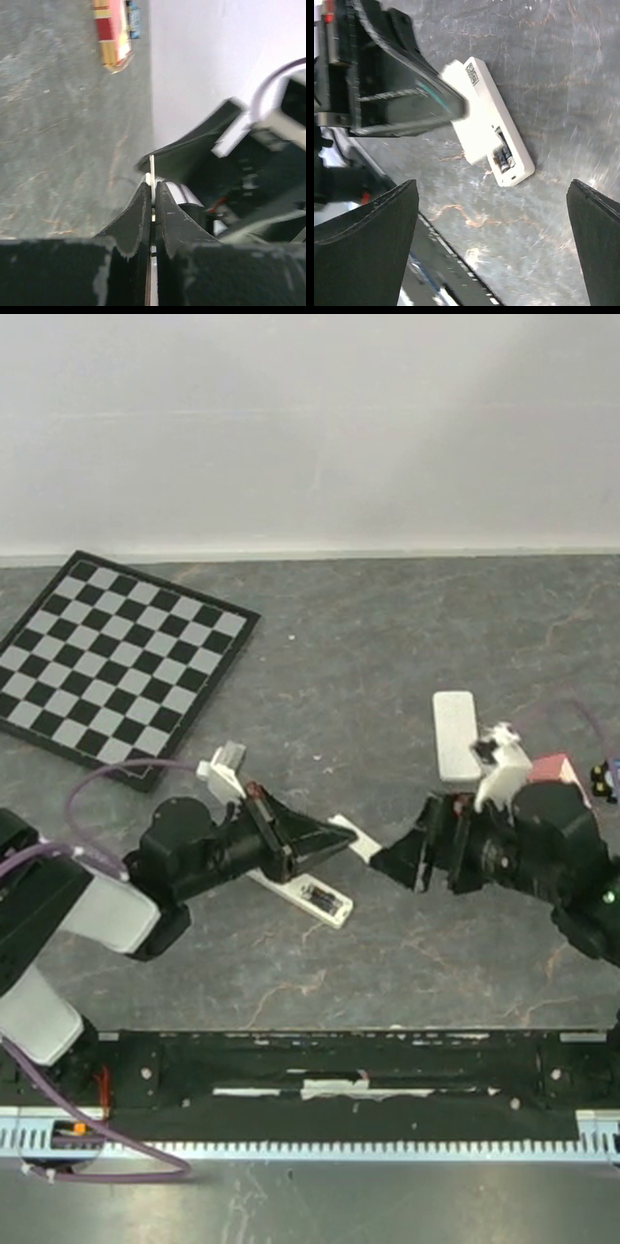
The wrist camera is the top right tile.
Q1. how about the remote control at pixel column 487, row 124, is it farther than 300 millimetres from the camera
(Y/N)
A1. N

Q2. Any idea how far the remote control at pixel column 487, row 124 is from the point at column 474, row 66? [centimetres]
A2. Looks like 16.1 centimetres.

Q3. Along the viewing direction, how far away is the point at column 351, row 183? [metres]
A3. Depth: 0.477 metres.

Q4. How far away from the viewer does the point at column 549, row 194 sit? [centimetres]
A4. Maybe 24.8 centimetres.

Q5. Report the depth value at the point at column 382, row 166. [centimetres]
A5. Depth: 48.9 centimetres.

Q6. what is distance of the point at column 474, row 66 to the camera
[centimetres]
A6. Somewhere near 30.5 centimetres.

